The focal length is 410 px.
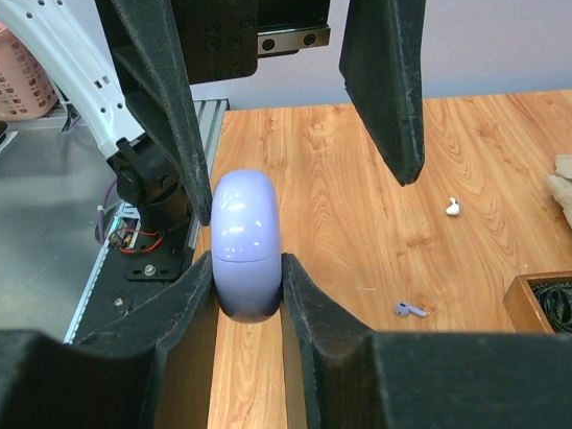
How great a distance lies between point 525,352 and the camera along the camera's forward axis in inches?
1.35

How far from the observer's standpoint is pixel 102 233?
55.3 centimetres

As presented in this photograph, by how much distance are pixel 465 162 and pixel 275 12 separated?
500mm

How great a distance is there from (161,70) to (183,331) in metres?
0.079

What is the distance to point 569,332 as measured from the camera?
0.363m

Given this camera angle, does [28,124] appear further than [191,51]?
Yes

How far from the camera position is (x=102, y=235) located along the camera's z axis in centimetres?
55.0

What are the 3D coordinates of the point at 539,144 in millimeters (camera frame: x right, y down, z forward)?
(377, -104, 615)

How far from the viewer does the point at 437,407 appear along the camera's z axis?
1.22 inches

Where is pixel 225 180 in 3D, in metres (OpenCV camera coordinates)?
(-0.018, -0.011, 0.124)

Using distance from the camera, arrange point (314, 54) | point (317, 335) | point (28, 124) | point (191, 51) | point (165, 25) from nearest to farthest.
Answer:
point (317, 335)
point (165, 25)
point (191, 51)
point (314, 54)
point (28, 124)

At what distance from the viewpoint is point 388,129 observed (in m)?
0.151

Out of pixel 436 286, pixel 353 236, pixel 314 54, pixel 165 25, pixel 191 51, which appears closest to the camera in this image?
pixel 165 25

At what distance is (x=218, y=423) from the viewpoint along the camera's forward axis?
37.9cm

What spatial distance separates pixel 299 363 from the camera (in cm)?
6.8

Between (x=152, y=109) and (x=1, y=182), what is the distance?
640 millimetres

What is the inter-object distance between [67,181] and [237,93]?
13.22 inches

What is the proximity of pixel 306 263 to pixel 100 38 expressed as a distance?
1.805 feet

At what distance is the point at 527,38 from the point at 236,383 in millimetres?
691

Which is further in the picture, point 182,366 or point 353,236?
point 353,236

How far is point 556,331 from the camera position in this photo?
0.374m

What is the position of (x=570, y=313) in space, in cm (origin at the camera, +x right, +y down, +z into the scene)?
(25.2, 8.8, 36.8)

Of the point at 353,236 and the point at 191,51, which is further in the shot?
the point at 353,236
